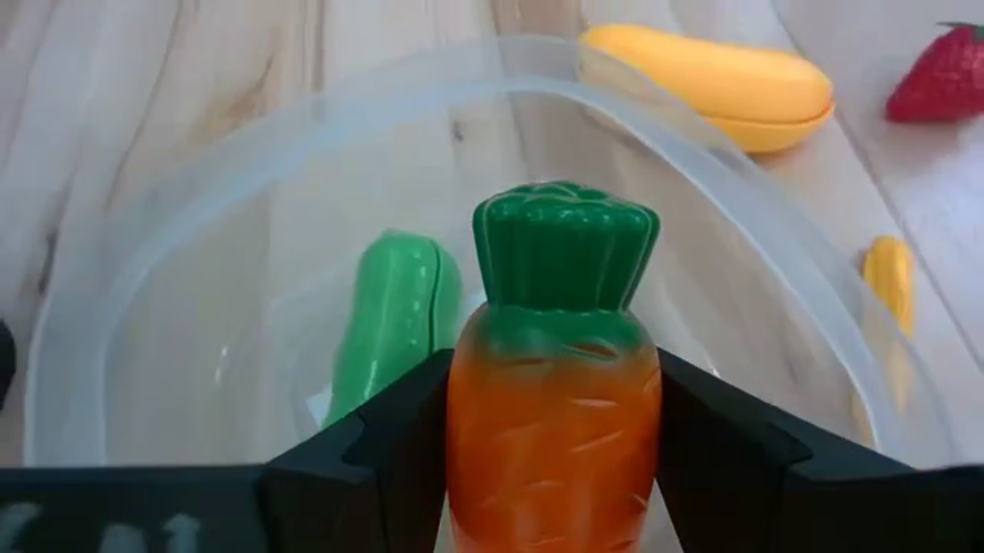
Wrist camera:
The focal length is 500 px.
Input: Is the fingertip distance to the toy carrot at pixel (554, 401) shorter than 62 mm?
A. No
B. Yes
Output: B.
